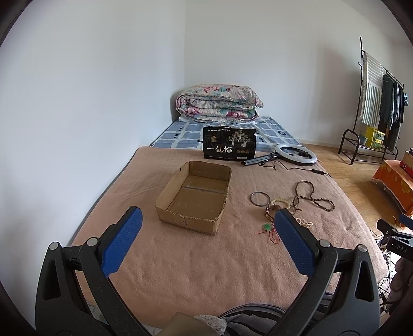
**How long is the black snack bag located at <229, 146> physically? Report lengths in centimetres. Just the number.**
23.9

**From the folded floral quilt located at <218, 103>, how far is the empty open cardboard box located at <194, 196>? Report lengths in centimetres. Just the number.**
99.2

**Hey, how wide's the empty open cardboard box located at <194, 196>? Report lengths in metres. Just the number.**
0.189

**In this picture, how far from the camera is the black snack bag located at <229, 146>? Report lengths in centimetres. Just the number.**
69.3

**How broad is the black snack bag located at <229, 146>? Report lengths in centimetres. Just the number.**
14.9

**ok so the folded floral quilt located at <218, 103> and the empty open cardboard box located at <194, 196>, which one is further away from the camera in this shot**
folded floral quilt

